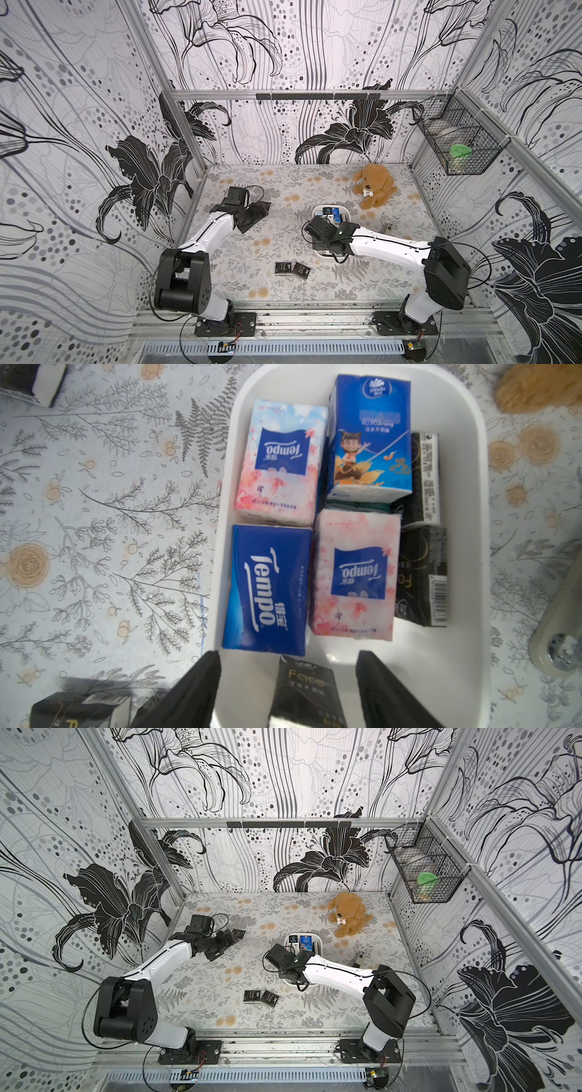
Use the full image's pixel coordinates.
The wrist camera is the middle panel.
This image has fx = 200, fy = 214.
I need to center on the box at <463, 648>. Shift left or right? I'm going with right.
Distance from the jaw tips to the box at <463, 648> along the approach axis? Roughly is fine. 3 centimetres in the pointing direction.
